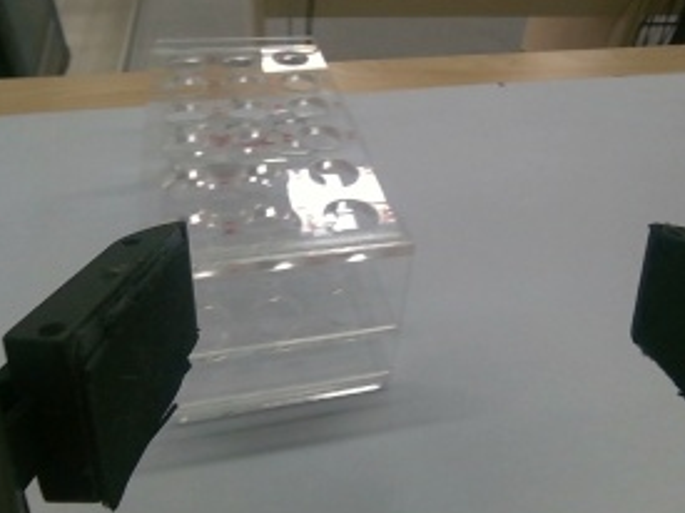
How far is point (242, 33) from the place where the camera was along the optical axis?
221.9 cm

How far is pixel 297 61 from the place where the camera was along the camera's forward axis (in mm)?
251

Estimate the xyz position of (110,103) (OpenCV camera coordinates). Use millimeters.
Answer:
(-169, -112, 397)

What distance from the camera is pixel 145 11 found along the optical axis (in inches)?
92.89

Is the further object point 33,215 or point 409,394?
point 33,215

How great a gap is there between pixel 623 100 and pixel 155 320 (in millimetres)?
416

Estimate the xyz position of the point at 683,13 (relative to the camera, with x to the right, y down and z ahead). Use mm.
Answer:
(853, -606, 1299)

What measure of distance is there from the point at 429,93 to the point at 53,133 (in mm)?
248

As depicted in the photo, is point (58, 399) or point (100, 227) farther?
point (100, 227)

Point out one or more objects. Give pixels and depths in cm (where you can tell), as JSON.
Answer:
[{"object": "clear rack", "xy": [267, 215]}, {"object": "white table", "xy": [526, 192], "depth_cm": 30.2}]

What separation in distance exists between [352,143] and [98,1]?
269.9cm

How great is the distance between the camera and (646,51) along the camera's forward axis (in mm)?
529

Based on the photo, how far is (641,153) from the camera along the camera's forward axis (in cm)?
34.1

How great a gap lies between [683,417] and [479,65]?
1.192 feet

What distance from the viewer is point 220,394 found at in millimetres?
189

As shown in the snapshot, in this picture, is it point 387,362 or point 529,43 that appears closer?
point 387,362

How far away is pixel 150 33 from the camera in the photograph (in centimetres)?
217.6

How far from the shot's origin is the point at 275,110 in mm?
217
